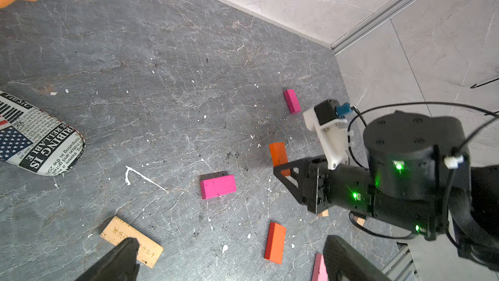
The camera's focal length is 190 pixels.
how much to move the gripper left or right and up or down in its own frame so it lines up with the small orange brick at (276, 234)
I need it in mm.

right: 83; down: 222

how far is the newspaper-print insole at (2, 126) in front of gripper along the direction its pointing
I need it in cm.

11.9

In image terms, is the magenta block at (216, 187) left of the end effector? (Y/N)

Y

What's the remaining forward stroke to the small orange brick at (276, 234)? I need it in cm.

18.7

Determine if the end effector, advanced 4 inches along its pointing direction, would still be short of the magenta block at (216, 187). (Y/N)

Y

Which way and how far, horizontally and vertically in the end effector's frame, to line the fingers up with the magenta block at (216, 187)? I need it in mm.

left: 25; down: 123

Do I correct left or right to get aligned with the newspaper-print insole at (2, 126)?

left

